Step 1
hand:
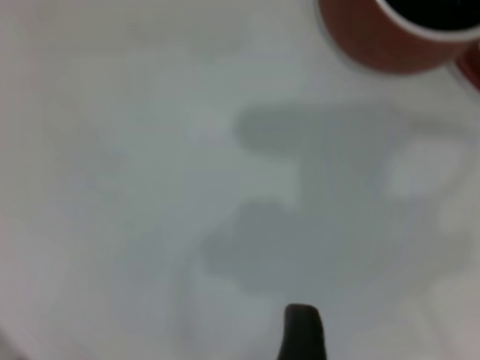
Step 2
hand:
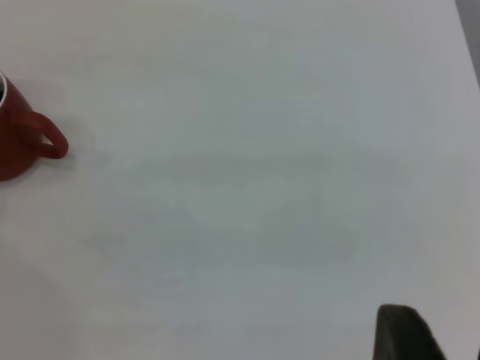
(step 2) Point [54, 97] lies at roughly 58.5 centimetres from the camera.
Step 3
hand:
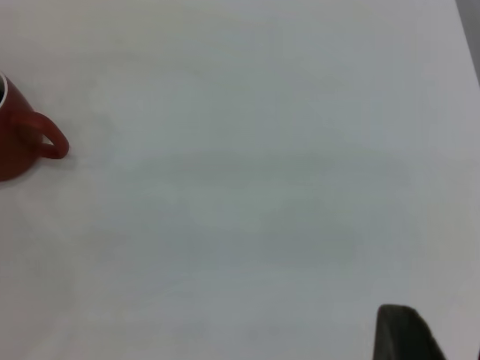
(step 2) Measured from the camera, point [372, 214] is 52.2 centimetres away.
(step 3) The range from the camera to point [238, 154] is 55.3 centimetres.
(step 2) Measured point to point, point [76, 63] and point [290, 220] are 30.2 centimetres apart.
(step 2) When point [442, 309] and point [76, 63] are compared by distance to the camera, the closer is point [442, 309].
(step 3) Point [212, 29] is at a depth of 63.9 centimetres.
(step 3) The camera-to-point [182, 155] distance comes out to 55.2 centimetres.
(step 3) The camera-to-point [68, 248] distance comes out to 49.9 centimetres.
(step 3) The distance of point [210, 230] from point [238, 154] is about 9.0 centimetres.
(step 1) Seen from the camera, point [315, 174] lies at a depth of 32.3 centimetres.
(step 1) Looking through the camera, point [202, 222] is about 32.4 centimetres away.
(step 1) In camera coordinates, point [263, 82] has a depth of 31.9 centimetres.
